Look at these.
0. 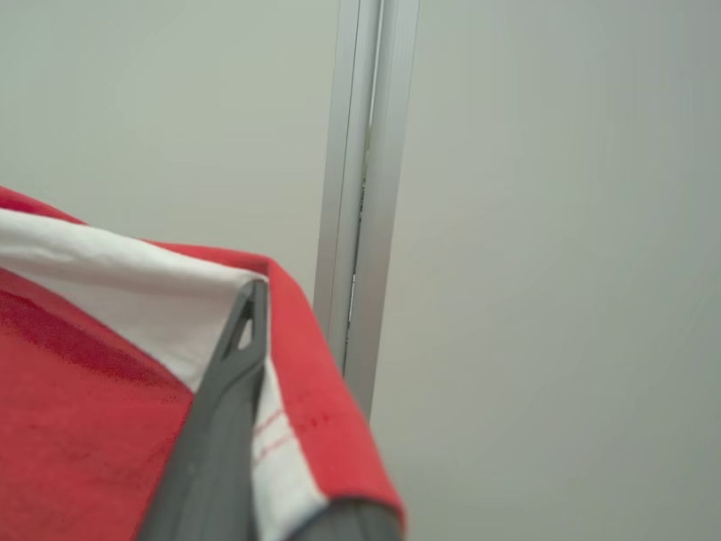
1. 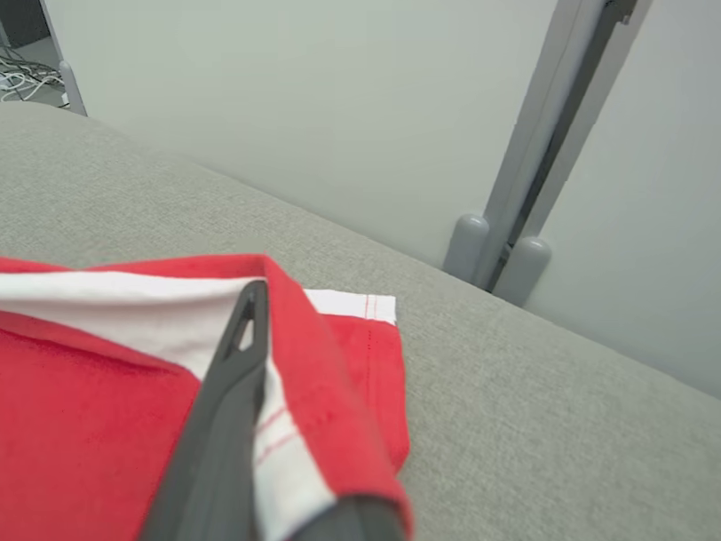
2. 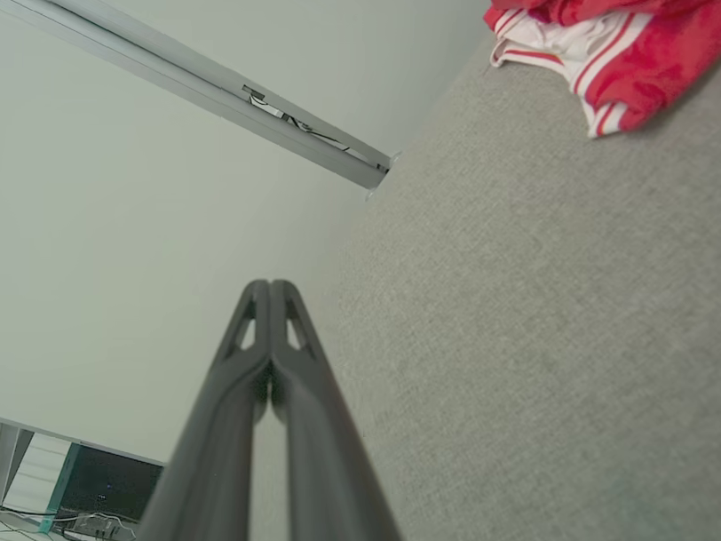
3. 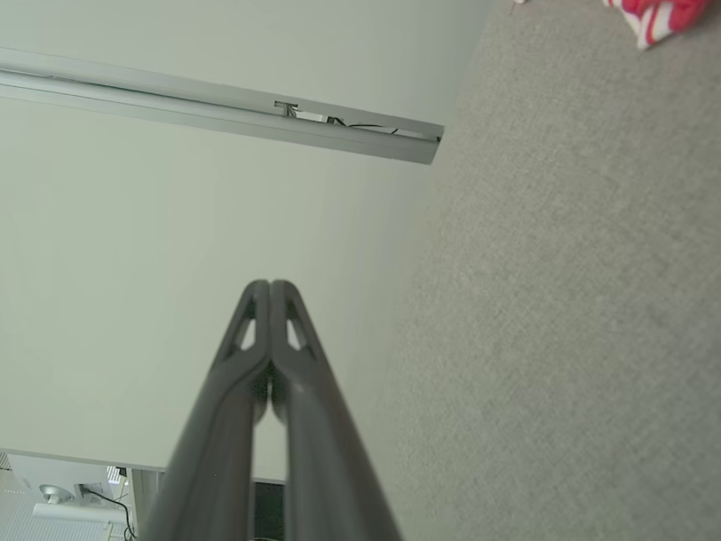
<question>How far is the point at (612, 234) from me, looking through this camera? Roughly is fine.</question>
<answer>I'd estimate 8 inches.</answer>
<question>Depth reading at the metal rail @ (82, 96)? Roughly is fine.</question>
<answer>Maybe 23 inches.</answer>
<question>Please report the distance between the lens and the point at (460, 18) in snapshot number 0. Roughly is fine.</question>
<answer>14 inches or so.</answer>
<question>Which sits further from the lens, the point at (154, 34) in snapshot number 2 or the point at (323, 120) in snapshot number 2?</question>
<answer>Farther: the point at (323, 120) in snapshot number 2</answer>
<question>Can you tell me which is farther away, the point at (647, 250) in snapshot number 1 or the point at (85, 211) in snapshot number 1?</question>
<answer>The point at (647, 250) in snapshot number 1 is deeper.</answer>
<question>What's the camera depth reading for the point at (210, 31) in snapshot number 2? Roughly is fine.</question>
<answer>Around 22 inches.</answer>
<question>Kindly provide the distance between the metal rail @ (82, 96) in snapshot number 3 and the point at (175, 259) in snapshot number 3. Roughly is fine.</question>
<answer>Looks like 12 inches.</answer>
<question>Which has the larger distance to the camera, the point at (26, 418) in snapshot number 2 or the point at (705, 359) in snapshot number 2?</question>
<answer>The point at (26, 418) in snapshot number 2, by depth.</answer>
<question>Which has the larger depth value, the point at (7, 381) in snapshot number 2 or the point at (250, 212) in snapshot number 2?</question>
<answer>The more distant is the point at (7, 381) in snapshot number 2.</answer>
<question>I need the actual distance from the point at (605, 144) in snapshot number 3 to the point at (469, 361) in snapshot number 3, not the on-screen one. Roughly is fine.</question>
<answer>6 inches</answer>
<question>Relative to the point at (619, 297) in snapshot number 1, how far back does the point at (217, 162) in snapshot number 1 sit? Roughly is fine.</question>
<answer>By about 10 inches.</answer>
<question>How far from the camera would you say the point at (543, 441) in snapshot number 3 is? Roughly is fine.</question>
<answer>Approximately 9 inches.</answer>
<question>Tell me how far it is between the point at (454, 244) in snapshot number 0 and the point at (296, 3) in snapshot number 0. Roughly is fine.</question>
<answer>It comes to 10 inches.</answer>
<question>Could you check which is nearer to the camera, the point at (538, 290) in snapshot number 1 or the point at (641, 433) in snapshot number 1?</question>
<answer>The point at (641, 433) in snapshot number 1 is closer.</answer>
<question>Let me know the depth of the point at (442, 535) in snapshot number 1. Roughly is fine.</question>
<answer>I'd estimate 7 inches.</answer>
